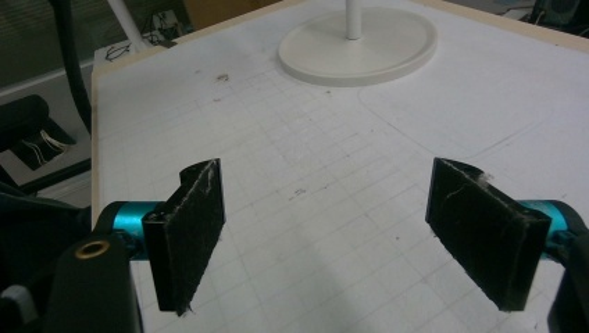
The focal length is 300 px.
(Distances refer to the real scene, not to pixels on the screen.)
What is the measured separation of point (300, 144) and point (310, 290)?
0.140 meters

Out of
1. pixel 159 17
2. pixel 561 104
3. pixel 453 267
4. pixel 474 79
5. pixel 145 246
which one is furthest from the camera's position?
pixel 159 17

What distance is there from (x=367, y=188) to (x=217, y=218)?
16.5cm

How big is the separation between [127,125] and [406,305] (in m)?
0.358

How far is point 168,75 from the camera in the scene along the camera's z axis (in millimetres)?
450

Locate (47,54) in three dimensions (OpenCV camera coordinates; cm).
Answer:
(-181.2, -81.9, 220.1)

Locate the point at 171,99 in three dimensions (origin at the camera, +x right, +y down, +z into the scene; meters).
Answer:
(-0.162, -0.088, 0.396)

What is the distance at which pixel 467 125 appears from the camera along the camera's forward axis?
0.270m

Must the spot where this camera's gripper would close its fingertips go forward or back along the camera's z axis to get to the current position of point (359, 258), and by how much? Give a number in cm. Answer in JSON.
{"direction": "forward", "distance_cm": 8.8}

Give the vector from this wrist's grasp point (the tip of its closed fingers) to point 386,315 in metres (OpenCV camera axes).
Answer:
(0.045, 0.080, 0.061)

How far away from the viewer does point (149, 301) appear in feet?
0.669

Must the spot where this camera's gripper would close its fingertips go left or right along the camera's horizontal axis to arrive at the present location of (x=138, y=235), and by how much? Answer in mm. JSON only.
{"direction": "left", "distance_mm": 46}

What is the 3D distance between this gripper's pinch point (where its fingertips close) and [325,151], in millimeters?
167

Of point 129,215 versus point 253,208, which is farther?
point 253,208

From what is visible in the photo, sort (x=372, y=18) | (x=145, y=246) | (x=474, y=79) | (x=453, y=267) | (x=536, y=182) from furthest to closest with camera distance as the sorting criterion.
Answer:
(x=372, y=18), (x=474, y=79), (x=536, y=182), (x=453, y=267), (x=145, y=246)

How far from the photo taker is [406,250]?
0.199 meters

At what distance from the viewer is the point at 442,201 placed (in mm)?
92

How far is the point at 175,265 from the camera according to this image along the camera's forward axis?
2.74 inches

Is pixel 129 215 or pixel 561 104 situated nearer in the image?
pixel 129 215

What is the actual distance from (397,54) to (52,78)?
2759 mm

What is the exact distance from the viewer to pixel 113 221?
7.3 centimetres

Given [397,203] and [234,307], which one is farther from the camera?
[397,203]

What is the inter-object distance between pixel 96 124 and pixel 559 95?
51.1cm

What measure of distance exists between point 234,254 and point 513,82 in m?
0.315

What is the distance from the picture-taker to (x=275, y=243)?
0.718ft

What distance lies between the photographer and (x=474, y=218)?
0.255 ft

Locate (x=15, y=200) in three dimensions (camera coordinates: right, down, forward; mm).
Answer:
(-318, 39, 342)
